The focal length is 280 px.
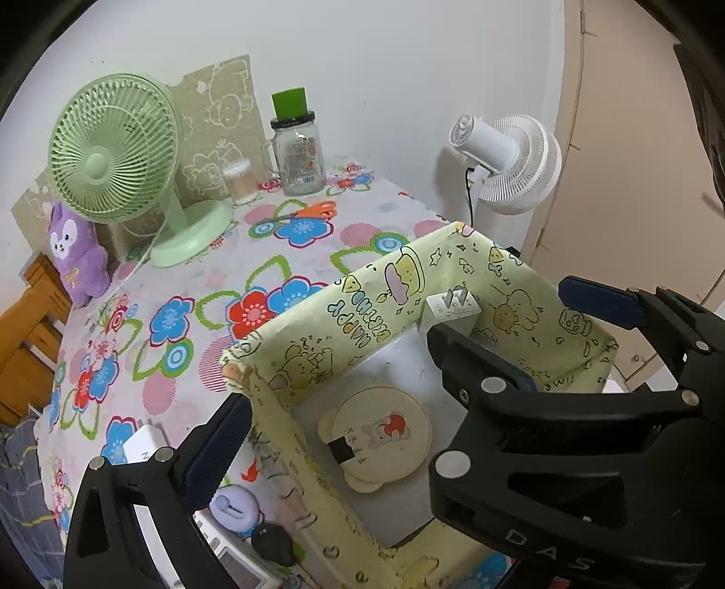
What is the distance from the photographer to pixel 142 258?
0.368 metres

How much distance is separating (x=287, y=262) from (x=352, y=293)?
0.619 feet

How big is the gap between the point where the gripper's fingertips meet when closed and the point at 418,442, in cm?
8.0

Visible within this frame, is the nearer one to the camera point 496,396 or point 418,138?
point 496,396

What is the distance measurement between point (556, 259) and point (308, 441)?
128.2 centimetres

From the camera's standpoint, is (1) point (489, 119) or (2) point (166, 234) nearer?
(2) point (166, 234)

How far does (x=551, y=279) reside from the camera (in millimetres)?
1097

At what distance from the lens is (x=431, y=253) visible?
193 mm

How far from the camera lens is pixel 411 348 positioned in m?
0.234

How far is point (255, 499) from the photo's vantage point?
169mm

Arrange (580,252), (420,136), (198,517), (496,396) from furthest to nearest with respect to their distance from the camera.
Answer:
1. (580,252)
2. (420,136)
3. (198,517)
4. (496,396)

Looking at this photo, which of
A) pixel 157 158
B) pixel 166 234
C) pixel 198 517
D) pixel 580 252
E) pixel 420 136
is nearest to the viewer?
pixel 198 517

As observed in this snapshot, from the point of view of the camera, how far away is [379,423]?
0.189 metres

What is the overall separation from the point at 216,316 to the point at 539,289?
1.024 ft

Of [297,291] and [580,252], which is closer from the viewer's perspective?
[297,291]

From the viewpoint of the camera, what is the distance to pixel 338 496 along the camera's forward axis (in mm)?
145

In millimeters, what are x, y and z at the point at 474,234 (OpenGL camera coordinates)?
(81, 61, -189)

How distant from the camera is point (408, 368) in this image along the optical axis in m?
0.224

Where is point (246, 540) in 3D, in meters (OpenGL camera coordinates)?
(-0.091, -0.172, -0.148)

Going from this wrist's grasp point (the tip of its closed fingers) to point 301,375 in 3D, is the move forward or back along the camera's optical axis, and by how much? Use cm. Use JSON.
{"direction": "forward", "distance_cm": 5.7}

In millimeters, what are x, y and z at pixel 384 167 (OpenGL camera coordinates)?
(48, 371, -625)

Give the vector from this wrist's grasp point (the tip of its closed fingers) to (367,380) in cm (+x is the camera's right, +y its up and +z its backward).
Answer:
(0.2, -1.6, -8.7)

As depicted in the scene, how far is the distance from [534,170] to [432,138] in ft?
0.936

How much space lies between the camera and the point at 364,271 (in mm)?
170

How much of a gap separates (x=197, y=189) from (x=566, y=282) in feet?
1.951

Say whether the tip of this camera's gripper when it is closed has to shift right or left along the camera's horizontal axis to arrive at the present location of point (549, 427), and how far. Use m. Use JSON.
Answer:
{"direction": "right", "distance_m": 0.043}

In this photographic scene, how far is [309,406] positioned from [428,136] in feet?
2.316
